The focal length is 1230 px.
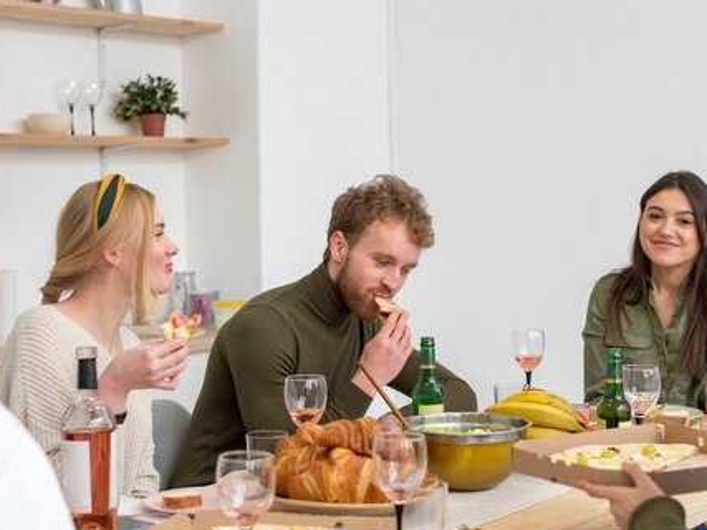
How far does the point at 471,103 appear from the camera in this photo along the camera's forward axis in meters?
5.36

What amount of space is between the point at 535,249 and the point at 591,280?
0.30 metres

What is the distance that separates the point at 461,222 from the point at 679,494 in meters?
3.34

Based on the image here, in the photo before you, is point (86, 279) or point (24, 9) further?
point (24, 9)

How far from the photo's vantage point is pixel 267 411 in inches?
102

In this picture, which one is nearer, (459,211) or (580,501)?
(580,501)

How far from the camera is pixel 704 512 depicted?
2.20 metres

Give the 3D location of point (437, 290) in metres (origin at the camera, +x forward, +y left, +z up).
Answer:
(5.54, -0.38, -0.12)

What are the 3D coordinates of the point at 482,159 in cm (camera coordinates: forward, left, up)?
(533, -56, 46)

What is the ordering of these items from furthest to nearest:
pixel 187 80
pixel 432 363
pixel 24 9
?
pixel 187 80 → pixel 24 9 → pixel 432 363

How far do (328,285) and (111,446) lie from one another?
107 cm

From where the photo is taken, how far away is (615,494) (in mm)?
1851

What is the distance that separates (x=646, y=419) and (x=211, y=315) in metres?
2.62

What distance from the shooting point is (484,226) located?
17.5 feet

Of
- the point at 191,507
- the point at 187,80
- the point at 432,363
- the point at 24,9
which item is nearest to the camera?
the point at 191,507

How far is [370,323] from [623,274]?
41.3 inches

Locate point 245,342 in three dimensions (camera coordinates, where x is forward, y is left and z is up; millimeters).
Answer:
(2694, 235, -168)

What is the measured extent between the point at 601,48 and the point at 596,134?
34 cm

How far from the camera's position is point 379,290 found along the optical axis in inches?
113

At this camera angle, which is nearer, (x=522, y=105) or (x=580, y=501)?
(x=580, y=501)

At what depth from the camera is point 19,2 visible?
448 cm

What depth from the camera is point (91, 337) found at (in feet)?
8.35

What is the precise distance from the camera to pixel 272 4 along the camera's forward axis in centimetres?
509
